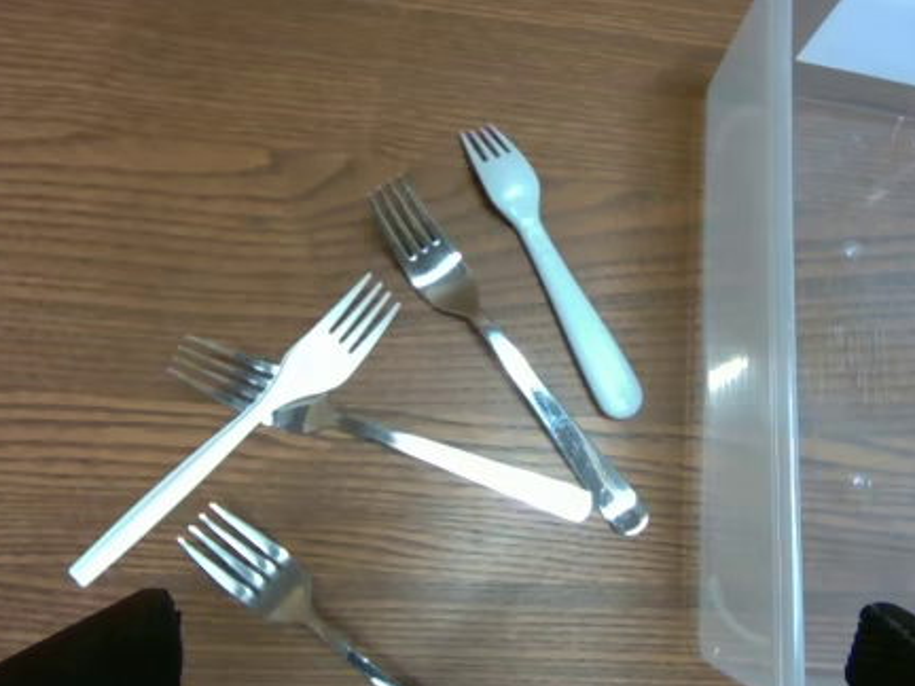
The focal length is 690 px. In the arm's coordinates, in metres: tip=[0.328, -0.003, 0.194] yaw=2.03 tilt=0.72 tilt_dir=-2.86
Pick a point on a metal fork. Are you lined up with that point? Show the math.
Metal fork: at (424, 250)
Spot straight below the gripper: (442, 576)
Error right in the image ≈ -0.013 m
Error up in the image ≈ 0.144 m
Image right, in the arm's axes = (cos(yaw), sin(yaw)) = (cos(2.03), sin(2.03)) = (-0.443, 0.896)
Image up, in the arm's axes = (-sin(yaw), cos(yaw)) = (-0.896, -0.443)
Move = error right × image right + error up × image up = -0.013 × (-0.443, 0.896) + 0.144 × (-0.896, -0.443) = (-0.123, -0.075) m
New position = tip + move = (0.328, -0.003) + (-0.123, -0.075) = (0.205, -0.078) m
Distance to move = √((-0.123)² + (-0.075)²) = 0.144 m
Lined up (within 0.02 m)? 0.144 ≥ 0.02, so no
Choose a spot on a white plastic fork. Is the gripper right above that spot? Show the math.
White plastic fork: at (505, 170)
Spot straight below the gripper: (442, 576)
Error right in the image ≈ 0.023 m
Error up in the image ≈ 0.186 m
Image right, in the arm's axes = (cos(yaw), sin(yaw)) = (cos(2.03), sin(2.03)) = (-0.443, 0.896)
Image up, in the arm's axes = (-sin(yaw), cos(yaw)) = (-0.896, -0.443)
Move = error right × image right + error up × image up = 0.023 × (-0.443, 0.896) + 0.186 × (-0.896, -0.443) = (-0.177, -0.062) m
New position = tip + move = (0.328, -0.003) + (-0.177, -0.062) = (0.151, -0.065) m
Distance to move = √((-0.177)² + (-0.062)²) = 0.188 m
Lined up (within 0.02 m)? 0.188 ≥ 0.02, so no
